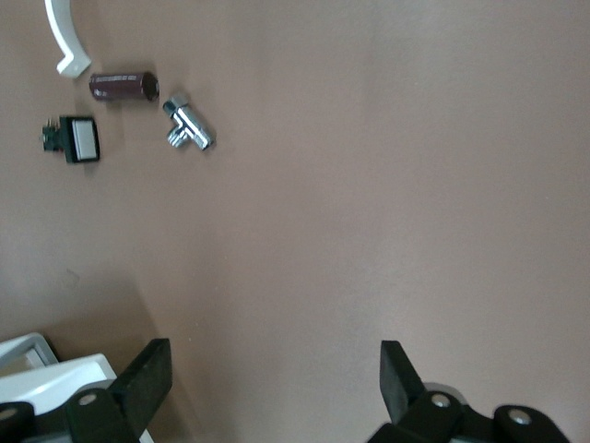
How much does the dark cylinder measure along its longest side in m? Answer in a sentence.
The longest side of the dark cylinder is approximately 0.066 m.
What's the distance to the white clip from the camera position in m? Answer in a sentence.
In this image, the depth of the white clip is roughly 0.354 m.
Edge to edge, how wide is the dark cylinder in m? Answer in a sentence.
Side to side, the width of the dark cylinder is about 0.024 m.
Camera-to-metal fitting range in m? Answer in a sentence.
The depth of the metal fitting is 0.360 m.
